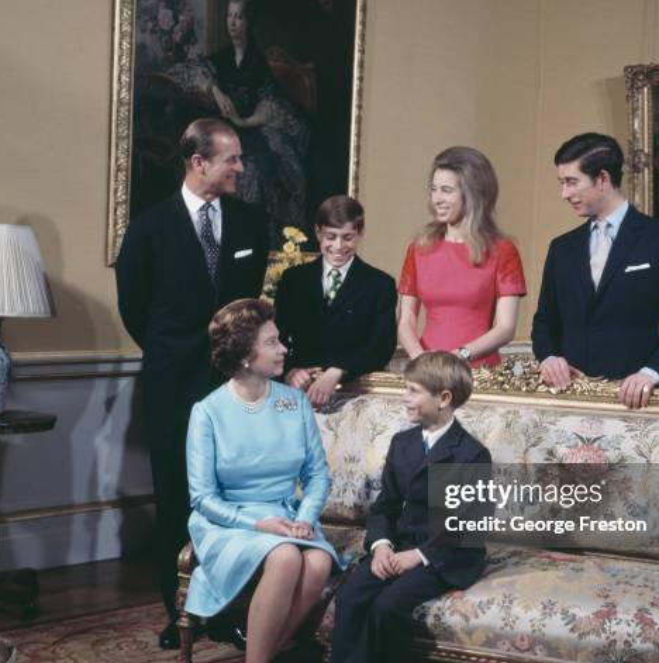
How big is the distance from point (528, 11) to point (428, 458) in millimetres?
4692

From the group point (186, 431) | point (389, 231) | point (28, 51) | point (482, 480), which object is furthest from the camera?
point (389, 231)

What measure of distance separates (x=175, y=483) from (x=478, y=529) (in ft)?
4.44

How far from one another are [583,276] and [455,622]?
1.37 m

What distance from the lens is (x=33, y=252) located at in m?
5.02

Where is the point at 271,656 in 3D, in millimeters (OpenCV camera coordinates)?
(-179, 996, 3733)

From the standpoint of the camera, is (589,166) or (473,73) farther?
(473,73)

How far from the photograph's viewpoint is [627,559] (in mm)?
4154

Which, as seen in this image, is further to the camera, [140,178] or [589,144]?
[140,178]

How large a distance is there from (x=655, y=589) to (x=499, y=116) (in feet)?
15.0

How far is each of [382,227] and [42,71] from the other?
233 cm

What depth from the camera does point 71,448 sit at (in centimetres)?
587

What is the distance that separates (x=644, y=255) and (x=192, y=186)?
1.70 metres

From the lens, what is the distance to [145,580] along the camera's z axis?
18.4 ft

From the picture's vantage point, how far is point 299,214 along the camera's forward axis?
6.73m

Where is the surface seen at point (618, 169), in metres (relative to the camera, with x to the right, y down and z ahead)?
(1.00, -0.56, 4.24)

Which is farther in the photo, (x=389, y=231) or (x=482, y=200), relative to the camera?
(x=389, y=231)

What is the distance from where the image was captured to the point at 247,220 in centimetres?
482

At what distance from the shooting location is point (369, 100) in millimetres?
7090

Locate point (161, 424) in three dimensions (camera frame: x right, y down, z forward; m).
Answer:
(-0.64, 0.35, 4.64)

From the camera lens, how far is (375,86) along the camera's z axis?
7115 mm

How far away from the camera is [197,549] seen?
400 centimetres

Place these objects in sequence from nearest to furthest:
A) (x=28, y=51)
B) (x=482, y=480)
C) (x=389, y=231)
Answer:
1. (x=482, y=480)
2. (x=28, y=51)
3. (x=389, y=231)
